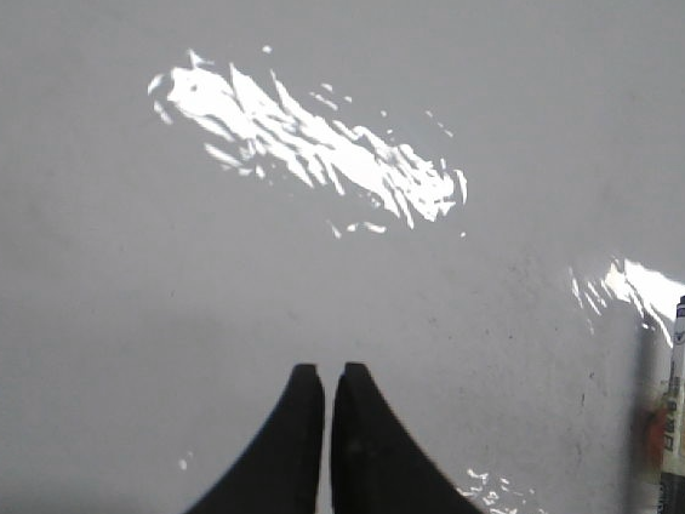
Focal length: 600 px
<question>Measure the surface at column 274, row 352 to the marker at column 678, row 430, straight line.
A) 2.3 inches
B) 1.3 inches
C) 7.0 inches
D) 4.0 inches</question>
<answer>C) 7.0 inches</answer>
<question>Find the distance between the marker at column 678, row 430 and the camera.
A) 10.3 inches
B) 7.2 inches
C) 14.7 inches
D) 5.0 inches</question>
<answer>A) 10.3 inches</answer>
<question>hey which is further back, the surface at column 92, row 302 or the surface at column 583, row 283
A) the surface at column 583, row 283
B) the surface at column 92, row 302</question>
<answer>A) the surface at column 583, row 283</answer>
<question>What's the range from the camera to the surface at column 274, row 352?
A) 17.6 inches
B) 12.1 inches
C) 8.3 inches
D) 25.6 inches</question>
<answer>C) 8.3 inches</answer>
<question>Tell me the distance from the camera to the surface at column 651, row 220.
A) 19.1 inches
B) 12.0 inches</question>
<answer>B) 12.0 inches</answer>
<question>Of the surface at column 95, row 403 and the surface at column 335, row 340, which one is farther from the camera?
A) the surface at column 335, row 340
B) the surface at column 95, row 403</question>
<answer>A) the surface at column 335, row 340</answer>
